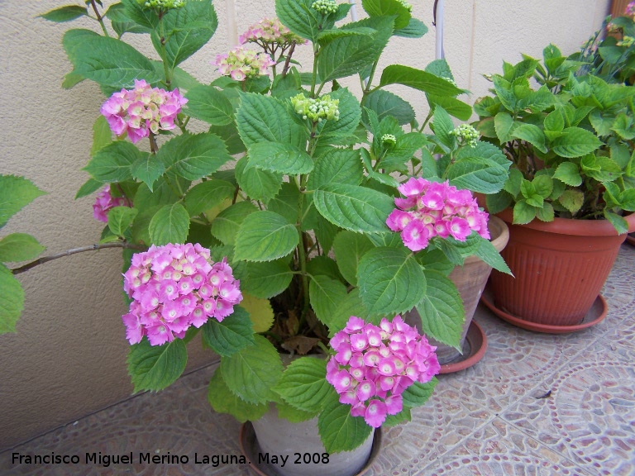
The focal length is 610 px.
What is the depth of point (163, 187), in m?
0.847
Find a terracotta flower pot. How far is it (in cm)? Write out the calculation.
Position in the image: (466, 290)
Opposite edges: (441, 371), (501, 221)
Span in the image = √((501 − 441)² + (371 − 221)²) = 162 px
Real span ≈ 28.8 cm
Depth = focal length × real span ÷ span in the image = 610 × 28.8 ÷ 162 = 108.4 cm
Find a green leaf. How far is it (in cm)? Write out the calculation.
Position in the image: (111, 62)
Opposite edges: (64, 40), (159, 78)
Span in the image = √((159 − 64)² + (78 − 40)²) = 102 px
Real span ≈ 12.7 cm
Depth = focal length × real span ÷ span in the image = 610 × 12.7 ÷ 102 = 76.0 cm
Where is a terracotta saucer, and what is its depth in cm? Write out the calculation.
Position in the image: (269, 471)
Opposite edges: (241, 449), (379, 453)
Span in the image = √((379 − 241)² + (453 − 449)²) = 138 px
Real span ≈ 22.1 cm
Depth = focal length × real span ÷ span in the image = 610 × 22.1 ÷ 138 = 97.7 cm
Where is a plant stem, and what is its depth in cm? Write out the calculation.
Position in the image: (74, 251)
Opposite edges: (11, 271), (145, 246)
Span in the image = √((145 − 11)² + (271 − 246)²) = 136 px
Real span ≈ 17.4 cm
Depth = focal length × real span ÷ span in the image = 610 × 17.4 ÷ 136 = 78.0 cm
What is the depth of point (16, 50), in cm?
86.5
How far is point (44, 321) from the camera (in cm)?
98.0
